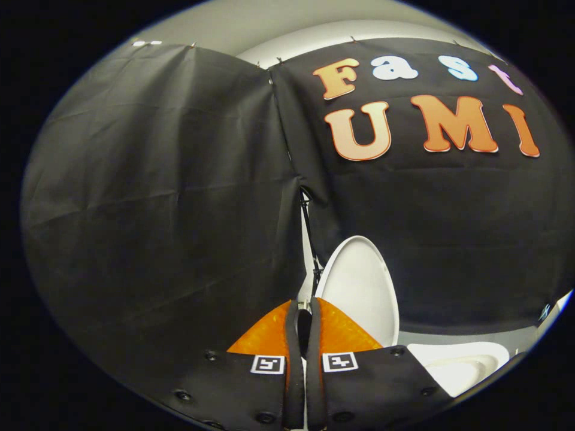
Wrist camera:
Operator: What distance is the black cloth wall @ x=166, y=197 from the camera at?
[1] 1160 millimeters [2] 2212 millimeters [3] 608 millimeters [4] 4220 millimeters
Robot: 3
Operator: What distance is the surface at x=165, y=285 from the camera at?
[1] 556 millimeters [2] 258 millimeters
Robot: 1
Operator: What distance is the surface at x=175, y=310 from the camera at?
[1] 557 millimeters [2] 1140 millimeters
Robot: 1
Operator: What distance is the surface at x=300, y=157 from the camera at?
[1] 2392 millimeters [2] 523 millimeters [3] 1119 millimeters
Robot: 3
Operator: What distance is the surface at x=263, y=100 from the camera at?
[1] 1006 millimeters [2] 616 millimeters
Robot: 1
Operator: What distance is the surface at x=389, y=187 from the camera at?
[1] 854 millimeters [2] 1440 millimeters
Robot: 1
